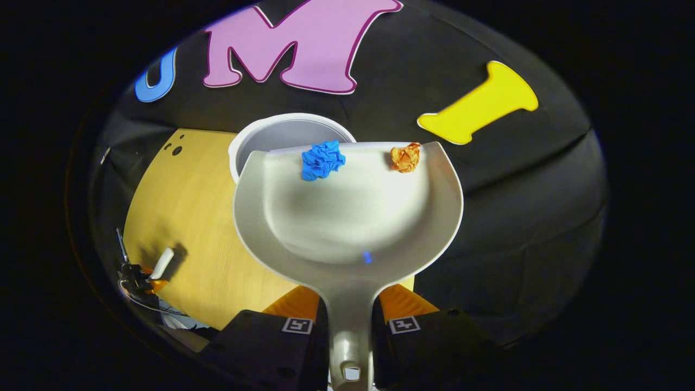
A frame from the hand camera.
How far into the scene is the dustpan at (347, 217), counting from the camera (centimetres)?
17
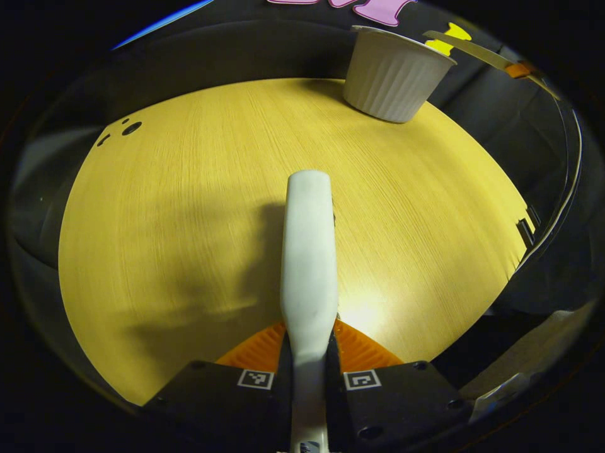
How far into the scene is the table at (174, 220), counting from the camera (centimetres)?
19
